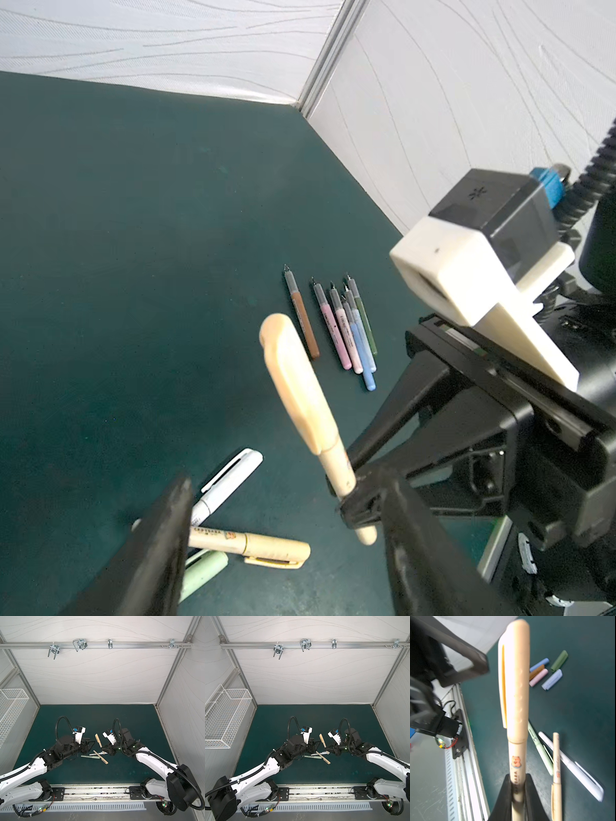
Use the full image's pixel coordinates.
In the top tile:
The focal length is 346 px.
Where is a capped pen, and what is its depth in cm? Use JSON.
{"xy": [296, 389], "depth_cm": 10.8}
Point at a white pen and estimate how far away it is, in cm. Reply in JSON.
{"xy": [230, 479], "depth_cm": 27.5}
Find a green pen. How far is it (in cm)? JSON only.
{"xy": [203, 571], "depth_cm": 23.4}
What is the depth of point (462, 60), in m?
0.569
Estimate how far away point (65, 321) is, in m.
0.294
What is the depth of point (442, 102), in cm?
60.5
